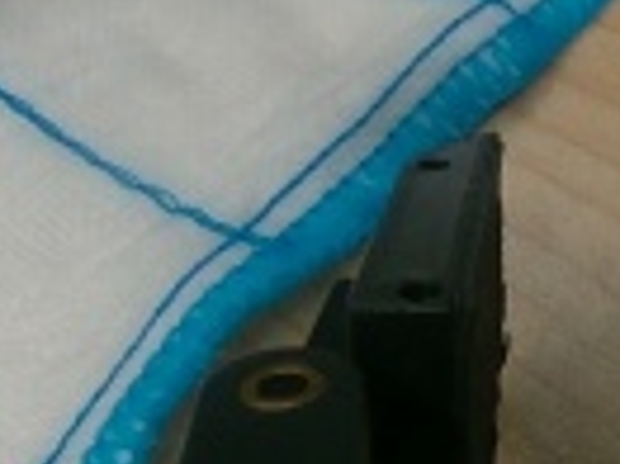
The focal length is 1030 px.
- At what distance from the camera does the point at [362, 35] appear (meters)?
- 0.144 m
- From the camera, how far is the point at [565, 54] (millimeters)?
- 136 mm
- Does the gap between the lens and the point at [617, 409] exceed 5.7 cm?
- yes
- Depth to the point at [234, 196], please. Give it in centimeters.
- 13.4 cm
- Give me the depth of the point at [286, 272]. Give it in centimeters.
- 12.6 cm
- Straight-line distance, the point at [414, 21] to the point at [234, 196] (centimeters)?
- 3.5 cm
